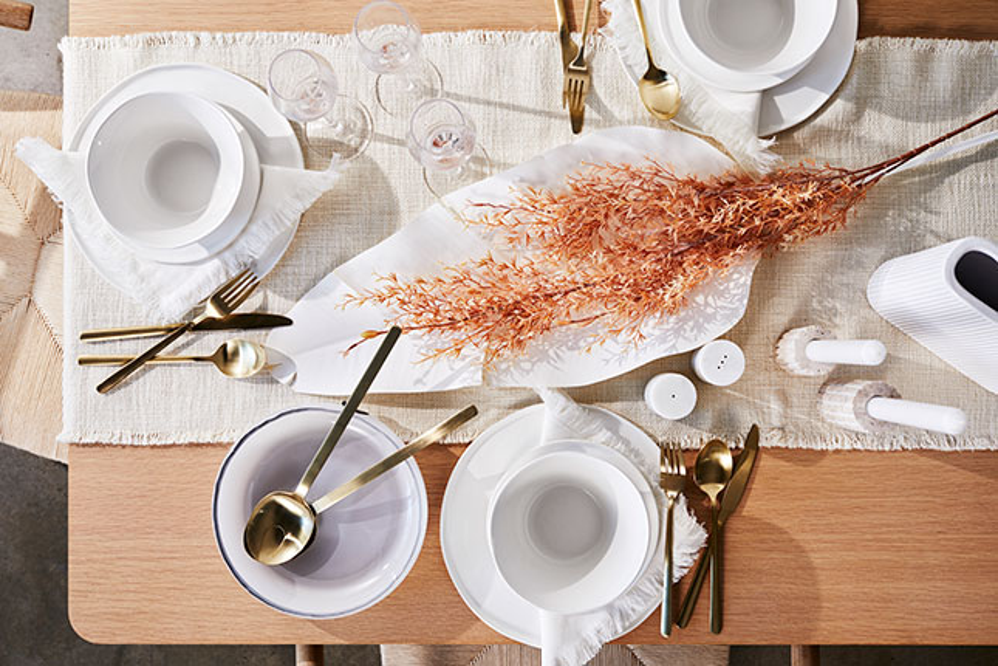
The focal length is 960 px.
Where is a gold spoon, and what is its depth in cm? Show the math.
Pixel: (293, 507)
Edge pixels: (259, 559), (398, 327)
Apparent size = √((398 − 259)² + (559 − 327)²) = 270 px
Real size ≈ 28.7 cm
Depth = focal length × real size ÷ apparent size = 960 × 28.7 ÷ 270 = 102.0 cm
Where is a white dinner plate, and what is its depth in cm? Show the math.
Pixel: (474, 513)
Edge pixels: (461, 597), (598, 408)
Apparent size = √((598 − 461)² + (597 − 408)²) = 233 px
Real size ≈ 25.8 cm
Depth = focal length × real size ÷ apparent size = 960 × 25.8 ÷ 233 = 106.3 cm
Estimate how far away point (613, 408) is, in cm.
107.0
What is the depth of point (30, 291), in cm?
124.8
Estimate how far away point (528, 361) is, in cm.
105.6
